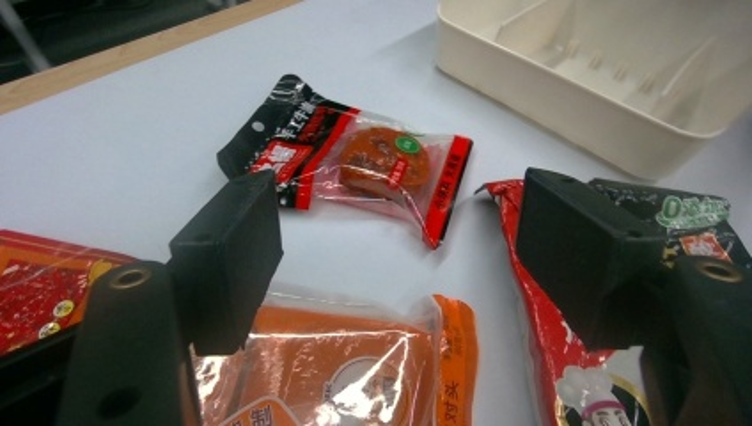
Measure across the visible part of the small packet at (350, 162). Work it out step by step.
True size ≈ 15.0 cm
Edges: (246, 125), (453, 200)
Size in the image = √((453 − 246)² + (200 − 125)²) = 220 px
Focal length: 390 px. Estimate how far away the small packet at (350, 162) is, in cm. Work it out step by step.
Distance = focal length × true size / size in the image = 390 × 15.0 / 220 = 26.6 cm
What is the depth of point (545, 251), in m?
0.09
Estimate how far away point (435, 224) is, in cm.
22.8
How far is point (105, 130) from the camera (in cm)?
27.8
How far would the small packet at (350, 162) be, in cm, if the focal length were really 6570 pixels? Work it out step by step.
Distance = focal length × true size / size in the image = 6570 × 15.0 / 220 = 448.0 cm
